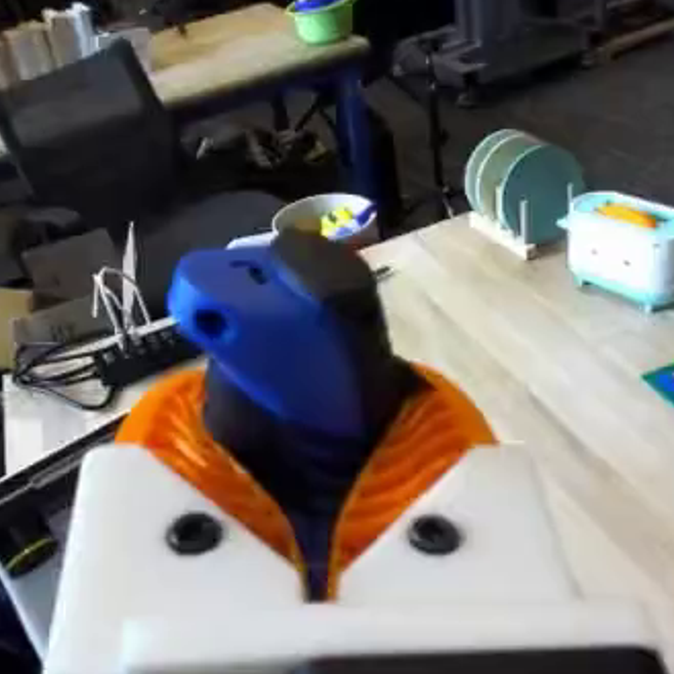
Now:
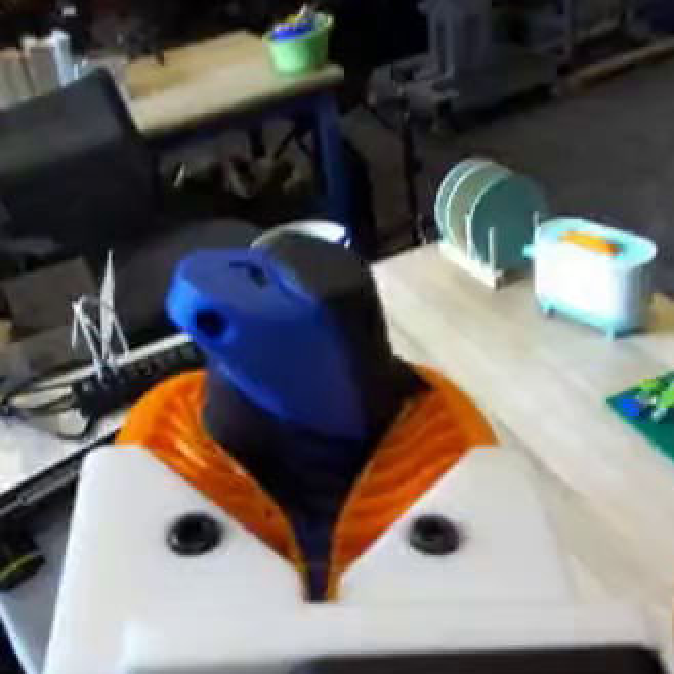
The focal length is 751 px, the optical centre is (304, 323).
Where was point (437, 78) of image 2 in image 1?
[464, 49]
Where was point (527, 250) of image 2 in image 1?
[561, 222]
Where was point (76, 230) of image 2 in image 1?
[98, 201]
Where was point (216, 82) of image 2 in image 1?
[239, 52]
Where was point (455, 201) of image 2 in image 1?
[486, 173]
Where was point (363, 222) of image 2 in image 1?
[389, 193]
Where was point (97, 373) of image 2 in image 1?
[118, 344]
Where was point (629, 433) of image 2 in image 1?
[669, 409]
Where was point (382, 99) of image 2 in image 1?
[407, 70]
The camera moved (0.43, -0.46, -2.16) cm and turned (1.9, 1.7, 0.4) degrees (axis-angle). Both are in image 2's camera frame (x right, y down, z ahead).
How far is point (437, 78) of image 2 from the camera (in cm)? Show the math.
Match in image 1: (464, 49)
Lens distortion: small
With the camera's turn undone = (464, 49) rotated by (-1.9, -1.7, -0.4) degrees = (437, 77)
Parallax in y = 77 - 78 = -1 px, too small to triangulate
Depth by eye ~ 408.6 cm
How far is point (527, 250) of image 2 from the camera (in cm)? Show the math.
Match in image 1: (561, 222)
Lens distortion: small
With the camera's turn undone = (561, 222) rotated by (-1.9, -1.7, -0.4) degrees = (535, 246)
Parallax in x = 535 - 527 = 8 px, too small to triangulate
Depth by eye ~ 92.5 cm
